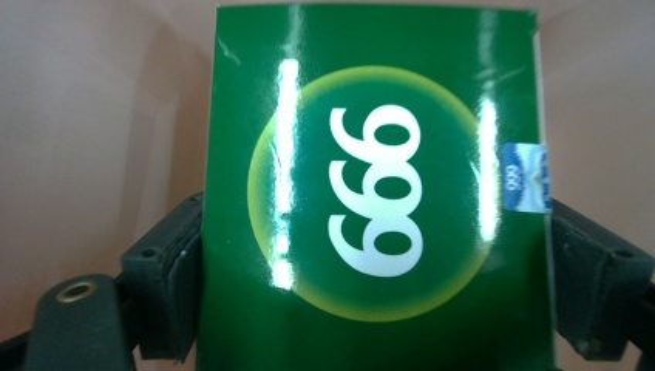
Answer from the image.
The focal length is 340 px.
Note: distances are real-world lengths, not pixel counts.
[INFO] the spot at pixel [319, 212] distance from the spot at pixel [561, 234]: 5.3 cm
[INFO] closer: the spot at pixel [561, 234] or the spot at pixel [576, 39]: The spot at pixel [561, 234]
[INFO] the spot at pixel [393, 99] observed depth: 7.6 cm
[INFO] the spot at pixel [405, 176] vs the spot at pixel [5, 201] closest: The spot at pixel [405, 176]
